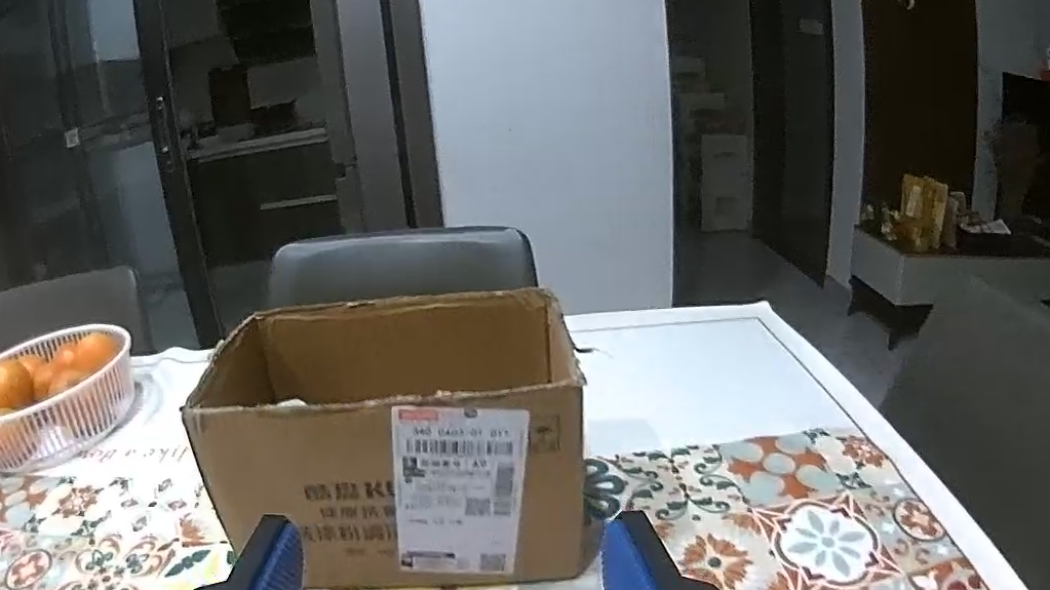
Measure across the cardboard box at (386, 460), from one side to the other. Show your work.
Physical size ≈ 20.4 cm
Opposite edges: (376, 301), (394, 584)
Size in the image = √((394 − 376)² + (584 − 301)²) = 284 px
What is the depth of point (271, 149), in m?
3.338
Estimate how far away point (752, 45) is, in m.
3.010
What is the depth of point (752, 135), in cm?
321.3
